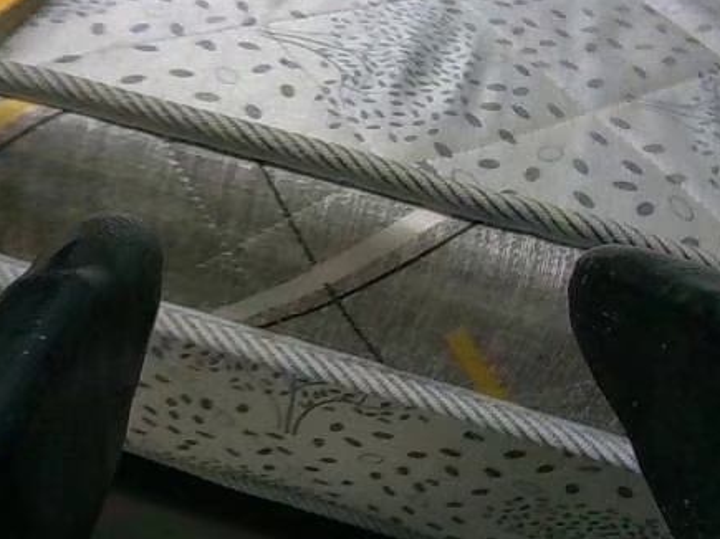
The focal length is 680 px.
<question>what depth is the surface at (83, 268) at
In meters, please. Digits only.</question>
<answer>0.077</answer>
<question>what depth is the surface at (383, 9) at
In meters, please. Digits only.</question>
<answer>0.296</answer>
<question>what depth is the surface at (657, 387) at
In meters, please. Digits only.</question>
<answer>0.082</answer>
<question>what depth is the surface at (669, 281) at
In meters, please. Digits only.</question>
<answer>0.081</answer>
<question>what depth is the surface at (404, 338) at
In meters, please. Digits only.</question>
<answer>0.234</answer>
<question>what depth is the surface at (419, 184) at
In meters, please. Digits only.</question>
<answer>0.224</answer>
